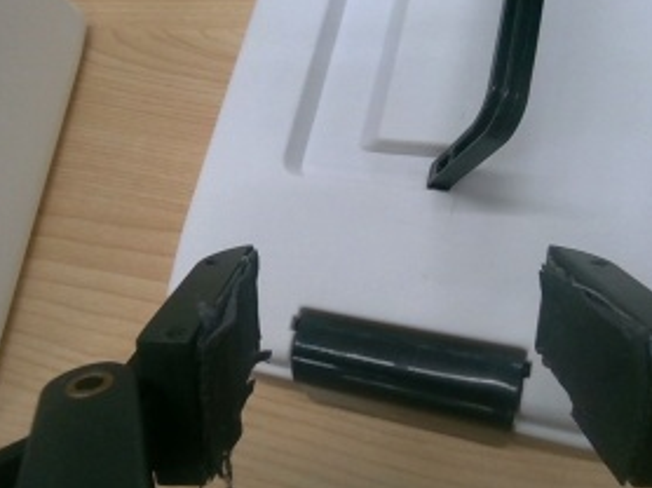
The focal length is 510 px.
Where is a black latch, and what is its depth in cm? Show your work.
Position in the image: (411, 367)
Edge pixels: (291, 346), (521, 389)
Apparent size = sqrt((521 - 291)^2 + (389 - 346)^2) = 234 px
Real size: about 6.8 cm
Depth = focal length * real size / apparent size = 510 * 6.8 / 234 = 14.8 cm
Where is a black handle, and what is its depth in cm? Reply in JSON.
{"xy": [498, 92], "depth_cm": 12.3}
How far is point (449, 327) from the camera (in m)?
0.147
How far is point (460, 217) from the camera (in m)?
0.155
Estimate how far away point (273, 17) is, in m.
0.201
